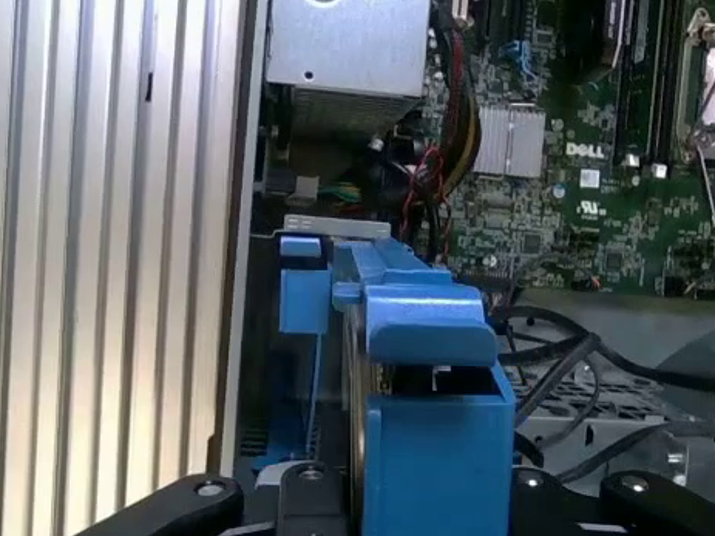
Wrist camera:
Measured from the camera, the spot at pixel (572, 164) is 40 centimeters away.
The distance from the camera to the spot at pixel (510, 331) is 40 centimeters.
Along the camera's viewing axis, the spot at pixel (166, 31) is 38 centimeters out.
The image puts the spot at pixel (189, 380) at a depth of 40 centimeters.
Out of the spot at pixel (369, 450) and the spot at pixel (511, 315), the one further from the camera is the spot at pixel (511, 315).
